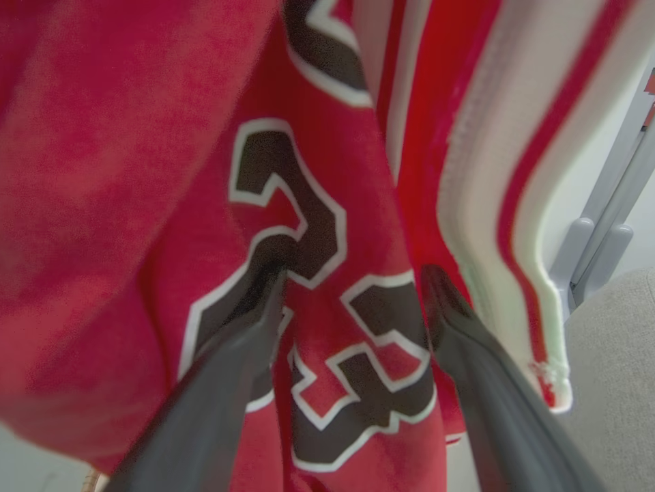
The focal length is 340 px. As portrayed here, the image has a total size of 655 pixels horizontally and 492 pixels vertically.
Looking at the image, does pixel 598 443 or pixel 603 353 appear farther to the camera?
pixel 603 353

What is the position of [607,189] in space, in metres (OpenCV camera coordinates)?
(0.500, -0.101, 0.565)

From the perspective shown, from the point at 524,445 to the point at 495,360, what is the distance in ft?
0.06

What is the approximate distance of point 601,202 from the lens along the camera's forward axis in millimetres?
580

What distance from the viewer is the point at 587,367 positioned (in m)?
0.33

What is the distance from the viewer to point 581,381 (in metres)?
0.33

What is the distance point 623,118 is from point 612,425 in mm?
488

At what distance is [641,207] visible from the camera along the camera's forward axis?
1.822ft

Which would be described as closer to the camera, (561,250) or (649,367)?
(649,367)

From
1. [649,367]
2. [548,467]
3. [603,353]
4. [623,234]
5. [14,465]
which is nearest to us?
[548,467]

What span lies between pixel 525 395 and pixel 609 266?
747 millimetres

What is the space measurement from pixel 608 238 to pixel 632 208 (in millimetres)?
65

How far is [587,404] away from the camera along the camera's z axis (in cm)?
30.5

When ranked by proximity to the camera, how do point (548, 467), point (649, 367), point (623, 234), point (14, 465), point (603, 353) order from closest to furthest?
point (548, 467)
point (649, 367)
point (603, 353)
point (14, 465)
point (623, 234)

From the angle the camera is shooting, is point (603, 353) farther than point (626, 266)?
No

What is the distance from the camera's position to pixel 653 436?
22.7 cm

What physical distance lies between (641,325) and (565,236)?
0.39 metres

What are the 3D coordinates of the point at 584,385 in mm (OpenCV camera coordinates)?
(260, 141, 322)

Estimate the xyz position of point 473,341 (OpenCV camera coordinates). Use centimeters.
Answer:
(3.3, 2.2, 7.5)

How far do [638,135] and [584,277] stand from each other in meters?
0.28

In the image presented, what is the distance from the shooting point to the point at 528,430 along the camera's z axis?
58mm

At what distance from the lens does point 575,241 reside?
0.62 meters

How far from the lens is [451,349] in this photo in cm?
7.9
